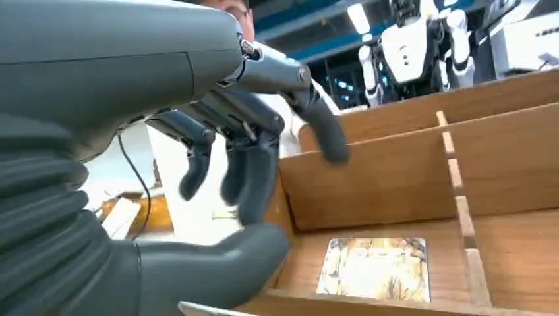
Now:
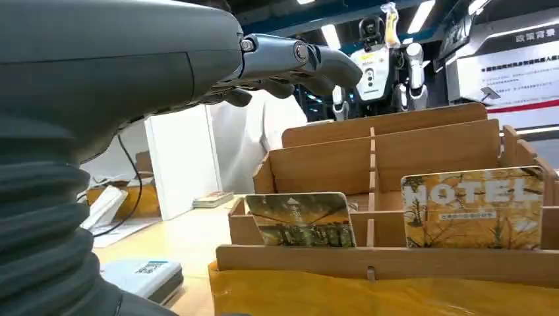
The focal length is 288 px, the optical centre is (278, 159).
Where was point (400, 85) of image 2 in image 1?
[439, 62]
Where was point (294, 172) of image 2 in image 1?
[319, 189]
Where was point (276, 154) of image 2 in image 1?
[290, 163]
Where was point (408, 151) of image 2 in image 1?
[513, 148]
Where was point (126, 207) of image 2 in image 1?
[139, 220]
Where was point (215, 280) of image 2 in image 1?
out of view
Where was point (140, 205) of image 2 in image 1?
[155, 218]
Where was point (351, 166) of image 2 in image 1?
[410, 177]
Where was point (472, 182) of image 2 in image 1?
out of view
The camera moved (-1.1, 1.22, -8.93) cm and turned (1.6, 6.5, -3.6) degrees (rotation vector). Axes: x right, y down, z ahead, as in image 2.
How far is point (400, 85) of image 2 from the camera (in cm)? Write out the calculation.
Same point in image 1: (439, 62)
Lens distortion: small
Corrected for the turn = (439, 62) rotated by (-1.6, -6.5, 3.6) degrees = (402, 85)
Parallax in x = 402 - 400 = 2 px, too small to triangulate
Depth: about 179.2 cm
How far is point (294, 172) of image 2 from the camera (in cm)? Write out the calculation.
Same point in image 1: (319, 189)
Lens distortion: small
Corrected for the turn = (319, 189) rotated by (-1.6, -6.5, 3.6) degrees = (284, 198)
Parallax in y = 198 - 172 = 26 px
Pixels from centre = 198 - 159 = 39 px
Depth = (focal length * move down - pixels from centre * move ahead) / parallax = (288 * 1.22 - 39 * (-8.93)) / 26 = (351.36 - (-348.27)) / 26 = 699.63 / 26 = 26.9 cm
